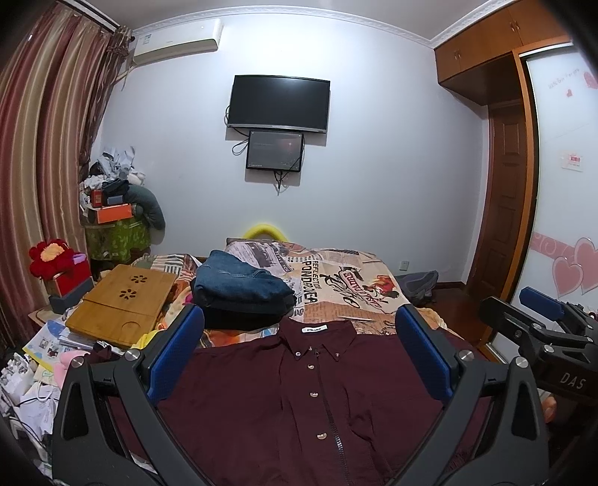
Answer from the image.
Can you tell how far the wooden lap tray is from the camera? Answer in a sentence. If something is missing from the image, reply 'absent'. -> The camera is 2.1 feet from the wooden lap tray.
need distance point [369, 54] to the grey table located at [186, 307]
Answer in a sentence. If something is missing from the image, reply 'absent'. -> absent
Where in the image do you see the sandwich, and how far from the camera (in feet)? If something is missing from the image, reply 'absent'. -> absent
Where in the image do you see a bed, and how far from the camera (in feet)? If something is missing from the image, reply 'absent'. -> [354, 284], 3.0 feet
